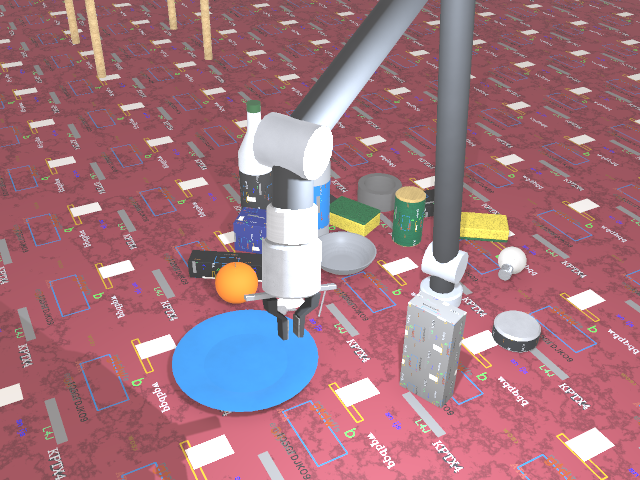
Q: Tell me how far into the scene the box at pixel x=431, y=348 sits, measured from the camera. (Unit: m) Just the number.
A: 1.13
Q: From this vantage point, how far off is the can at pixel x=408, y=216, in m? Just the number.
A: 1.52
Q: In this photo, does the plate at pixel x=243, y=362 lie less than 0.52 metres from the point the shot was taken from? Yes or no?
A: no
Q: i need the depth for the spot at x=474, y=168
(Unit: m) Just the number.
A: 1.88
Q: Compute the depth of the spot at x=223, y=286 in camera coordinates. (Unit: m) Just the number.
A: 1.36
